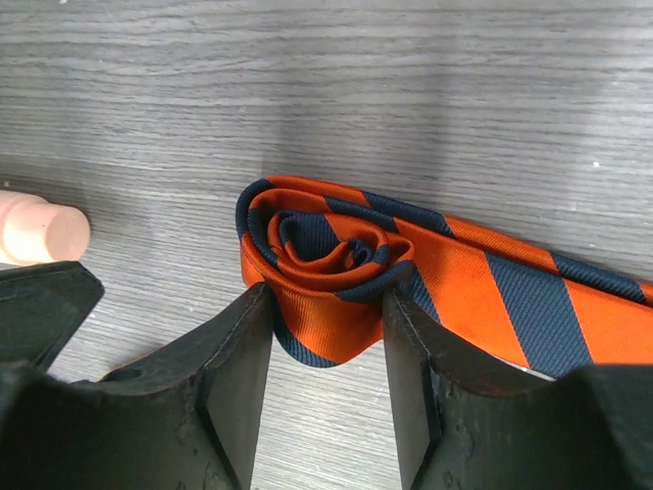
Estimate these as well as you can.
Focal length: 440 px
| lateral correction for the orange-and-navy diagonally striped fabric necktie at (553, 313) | right |
